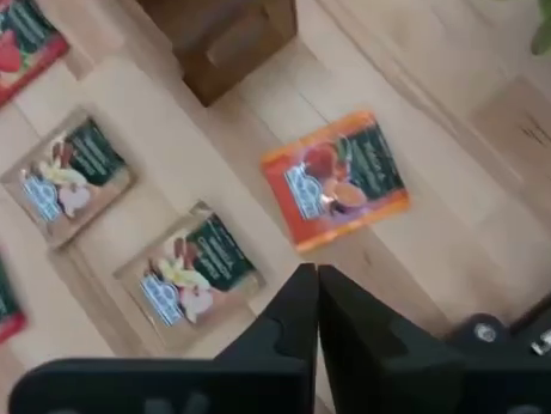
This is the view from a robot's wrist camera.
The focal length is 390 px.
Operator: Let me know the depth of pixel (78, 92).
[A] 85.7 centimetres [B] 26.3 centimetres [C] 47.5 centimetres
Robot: B
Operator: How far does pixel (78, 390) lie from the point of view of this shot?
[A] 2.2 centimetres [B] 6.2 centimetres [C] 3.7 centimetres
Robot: C
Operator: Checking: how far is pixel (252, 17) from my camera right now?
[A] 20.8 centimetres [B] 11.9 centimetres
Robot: A
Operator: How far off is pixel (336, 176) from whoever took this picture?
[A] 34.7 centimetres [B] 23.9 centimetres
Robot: B
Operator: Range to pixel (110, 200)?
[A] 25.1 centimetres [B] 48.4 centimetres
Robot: A
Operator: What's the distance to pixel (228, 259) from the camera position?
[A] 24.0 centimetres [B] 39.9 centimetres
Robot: A
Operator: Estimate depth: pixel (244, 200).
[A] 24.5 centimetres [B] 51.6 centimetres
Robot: A
